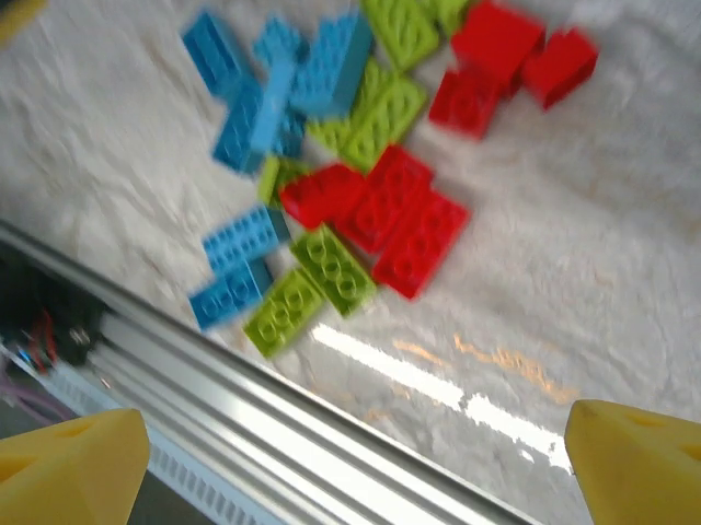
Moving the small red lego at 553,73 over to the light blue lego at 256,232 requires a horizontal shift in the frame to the left.
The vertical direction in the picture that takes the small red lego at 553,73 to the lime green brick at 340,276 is down.
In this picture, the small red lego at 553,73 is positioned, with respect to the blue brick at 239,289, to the right.
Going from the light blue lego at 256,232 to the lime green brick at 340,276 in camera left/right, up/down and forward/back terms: 6.0 cm to the right, 3.0 cm down and 2.6 cm back.
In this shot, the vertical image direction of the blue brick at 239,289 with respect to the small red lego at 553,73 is down.
